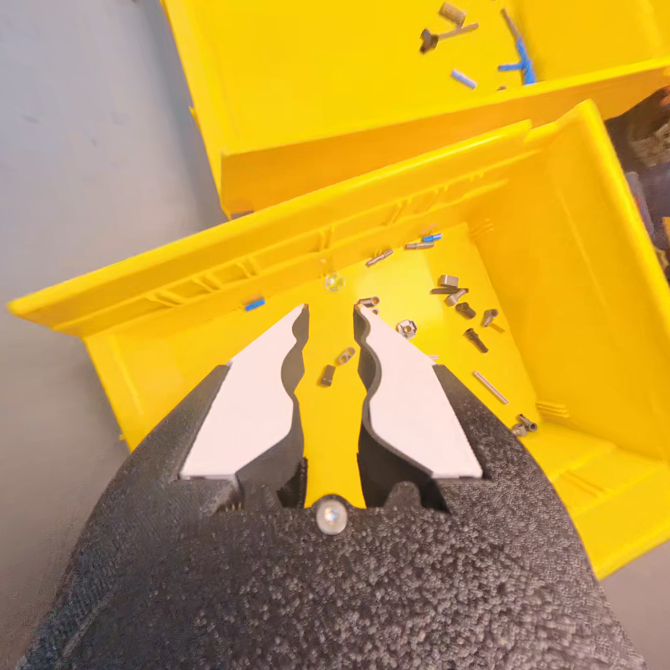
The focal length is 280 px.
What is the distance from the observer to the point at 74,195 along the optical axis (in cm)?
20.9

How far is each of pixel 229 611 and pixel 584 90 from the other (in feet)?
0.819

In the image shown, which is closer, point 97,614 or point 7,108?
point 97,614

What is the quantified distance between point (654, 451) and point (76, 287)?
0.314 meters

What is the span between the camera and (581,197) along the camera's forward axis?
0.155m

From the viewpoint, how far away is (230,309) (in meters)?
0.208

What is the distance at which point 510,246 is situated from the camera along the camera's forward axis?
0.208 metres

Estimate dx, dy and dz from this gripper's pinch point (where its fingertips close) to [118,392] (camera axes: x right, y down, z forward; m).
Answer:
(-0.124, 0.047, 0.008)

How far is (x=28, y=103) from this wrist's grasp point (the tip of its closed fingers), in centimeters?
28.1

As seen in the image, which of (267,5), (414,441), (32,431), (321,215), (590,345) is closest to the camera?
(414,441)

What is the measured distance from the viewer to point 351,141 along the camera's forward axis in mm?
137

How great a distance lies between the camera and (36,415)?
202 millimetres

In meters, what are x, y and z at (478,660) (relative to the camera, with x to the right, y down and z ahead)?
(0.019, 0.043, 0.037)

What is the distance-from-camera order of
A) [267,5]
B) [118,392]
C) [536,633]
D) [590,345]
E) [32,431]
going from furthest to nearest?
[267,5] > [32,431] > [590,345] > [118,392] > [536,633]

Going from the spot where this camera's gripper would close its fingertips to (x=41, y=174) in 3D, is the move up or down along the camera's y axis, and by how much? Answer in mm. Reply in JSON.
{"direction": "up", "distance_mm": 104}

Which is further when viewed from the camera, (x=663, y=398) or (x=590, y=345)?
(x=590, y=345)

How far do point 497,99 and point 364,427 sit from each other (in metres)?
0.168

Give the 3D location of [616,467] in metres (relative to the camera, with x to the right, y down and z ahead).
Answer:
(0.175, 0.082, 0.175)

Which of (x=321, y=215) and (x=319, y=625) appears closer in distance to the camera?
(x=319, y=625)

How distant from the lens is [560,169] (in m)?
0.159

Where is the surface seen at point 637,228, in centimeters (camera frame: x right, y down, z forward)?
(15.1, -5.3, 14.0)

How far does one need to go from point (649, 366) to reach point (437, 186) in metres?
0.154

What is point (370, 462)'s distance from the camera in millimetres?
75

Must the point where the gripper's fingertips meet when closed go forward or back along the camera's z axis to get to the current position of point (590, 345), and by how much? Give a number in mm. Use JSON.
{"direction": "forward", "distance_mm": 28}

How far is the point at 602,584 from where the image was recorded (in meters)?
0.242

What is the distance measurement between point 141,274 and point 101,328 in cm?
6.1

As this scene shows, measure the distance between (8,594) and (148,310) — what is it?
0.771ft
